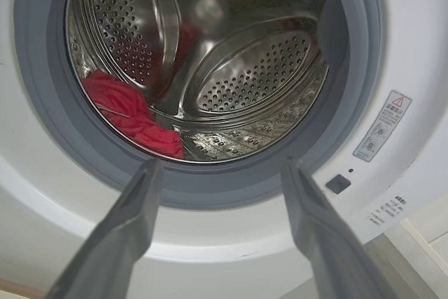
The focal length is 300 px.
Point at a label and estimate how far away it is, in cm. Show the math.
Location: (399, 101)
Opposite edges: (362, 159), (402, 94)
Span in the image = √((402 − 362)² + (159 − 94)²) = 76 px
Actual span ≈ 8.0 cm
Depth = focal length × actual span ÷ span in the image = 300 × 8.0 ÷ 76 = 31.6 cm
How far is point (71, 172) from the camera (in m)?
0.35
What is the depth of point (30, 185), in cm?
34.9
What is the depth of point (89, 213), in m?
0.38
